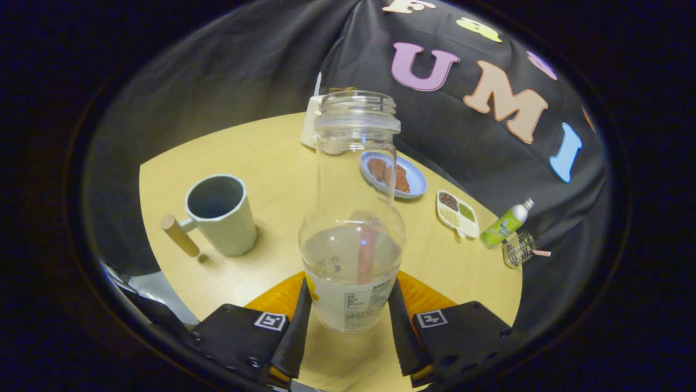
Checking: how far is pixel 378,331 from my camera right now? 0.18 m.
Depth reading at pixel 445,161? 0.69 m.
Where along the depth axis is pixel 345,196, counting from the camera? 0.08 m.
Say which is more distant from the camera: pixel 262,201 or pixel 381,300. Pixel 262,201.
Quick one: pixel 471,276 nearer the lens than pixel 344,252? Nope.
Report the point-to-point distance between pixel 378,331 and pixel 445,161. 0.76 m.
